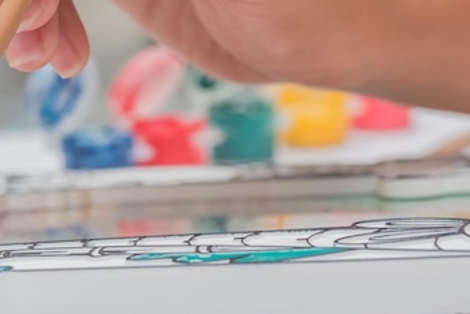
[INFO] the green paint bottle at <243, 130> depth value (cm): 54
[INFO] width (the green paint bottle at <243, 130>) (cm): 2
